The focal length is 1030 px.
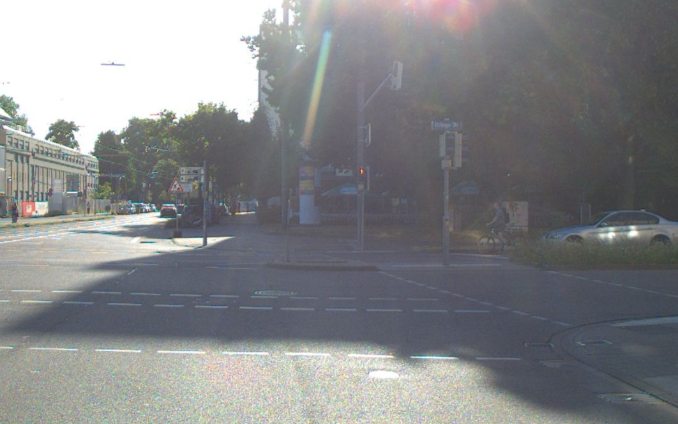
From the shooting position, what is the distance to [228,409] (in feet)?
26.7

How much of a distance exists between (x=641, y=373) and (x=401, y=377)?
2.47 meters

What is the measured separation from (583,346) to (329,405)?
495 centimetres

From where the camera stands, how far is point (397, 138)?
4459cm

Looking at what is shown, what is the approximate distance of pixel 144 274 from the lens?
22.4m

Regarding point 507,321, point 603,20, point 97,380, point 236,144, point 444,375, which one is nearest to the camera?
point 97,380

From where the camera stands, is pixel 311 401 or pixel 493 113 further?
pixel 493 113

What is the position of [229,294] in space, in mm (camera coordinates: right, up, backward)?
(-1960, -1400, -18356)

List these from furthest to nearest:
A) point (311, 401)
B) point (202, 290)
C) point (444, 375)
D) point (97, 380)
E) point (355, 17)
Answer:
point (355, 17) → point (202, 290) → point (444, 375) → point (97, 380) → point (311, 401)

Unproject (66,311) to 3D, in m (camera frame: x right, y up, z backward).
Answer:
(-3.98, -1.38, -14.88)

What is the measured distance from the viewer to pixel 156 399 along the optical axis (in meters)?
8.34

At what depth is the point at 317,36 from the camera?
186 feet

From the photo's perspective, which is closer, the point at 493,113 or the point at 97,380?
the point at 97,380

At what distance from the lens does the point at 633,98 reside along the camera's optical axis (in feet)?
161

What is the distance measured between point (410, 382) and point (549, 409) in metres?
1.62

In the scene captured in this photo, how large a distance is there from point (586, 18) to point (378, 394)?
38.7m

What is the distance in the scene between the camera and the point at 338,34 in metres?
46.9

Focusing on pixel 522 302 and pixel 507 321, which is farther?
pixel 522 302

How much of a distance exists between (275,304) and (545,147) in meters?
28.9

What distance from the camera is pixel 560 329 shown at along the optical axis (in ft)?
46.5

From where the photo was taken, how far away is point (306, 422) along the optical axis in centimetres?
771

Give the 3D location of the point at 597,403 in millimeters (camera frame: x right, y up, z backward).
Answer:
(2179, -1542, -8834)

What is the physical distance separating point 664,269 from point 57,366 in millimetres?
17840
